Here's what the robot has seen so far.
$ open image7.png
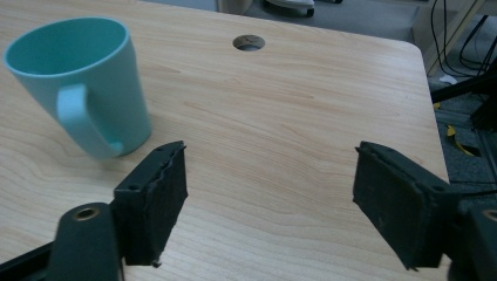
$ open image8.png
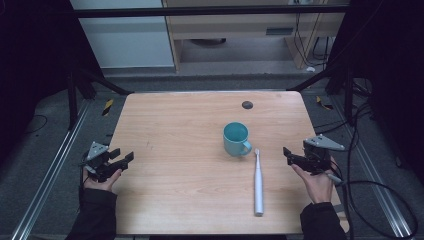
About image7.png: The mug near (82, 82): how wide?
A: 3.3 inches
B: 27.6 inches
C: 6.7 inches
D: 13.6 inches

A: 3.3 inches

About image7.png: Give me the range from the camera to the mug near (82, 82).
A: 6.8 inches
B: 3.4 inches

A: 6.8 inches

